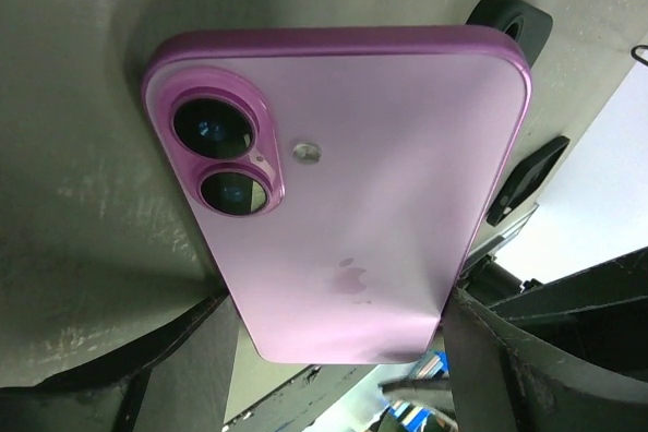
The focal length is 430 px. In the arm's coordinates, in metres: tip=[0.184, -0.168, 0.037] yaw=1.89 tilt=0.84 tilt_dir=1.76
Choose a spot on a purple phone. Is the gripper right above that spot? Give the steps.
Purple phone: pixel (337, 155)
Where the gripper would land: (339, 298)
Gap right in the image ≈ -0.002 m
Gap up in the image ≈ 0.072 m
Image right, in the arm's axes = (cos(yaw), sin(yaw)) = (cos(1.89), sin(1.89)) = (-0.314, 0.949)
Image up, in the arm's axes = (-sin(yaw), cos(yaw)) = (-0.949, -0.314)
Move = gap right × image right + gap up × image up = -0.002 × (-0.314, 0.949) + 0.072 × (-0.949, -0.314) = (-0.068, -0.025) m
Goal = tip + move = (0.184, -0.168) + (-0.068, -0.025) = (0.116, -0.193) m
Length of the move = √((-0.068)² + (-0.025)²) = 0.072 m
Lined up (within 0.02 m)? 0.072 ≥ 0.02, so no
